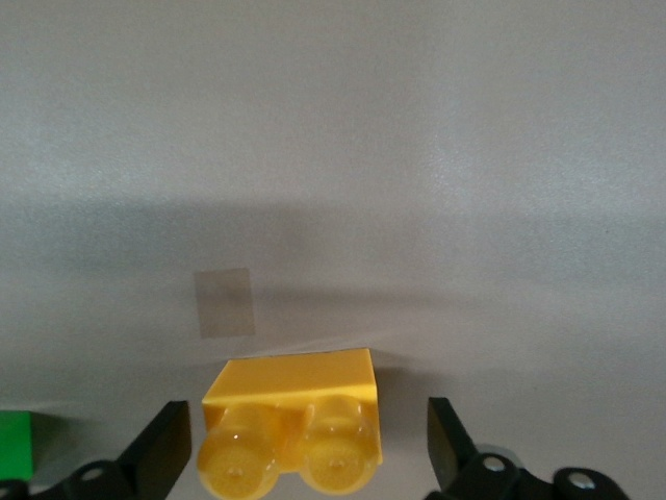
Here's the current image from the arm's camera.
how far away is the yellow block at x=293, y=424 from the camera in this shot Roughly 14.8 cm.
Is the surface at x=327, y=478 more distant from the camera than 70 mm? Yes.
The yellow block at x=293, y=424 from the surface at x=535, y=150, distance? Roughly 14.8 cm.
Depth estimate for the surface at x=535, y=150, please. Roughly 17.0 cm.
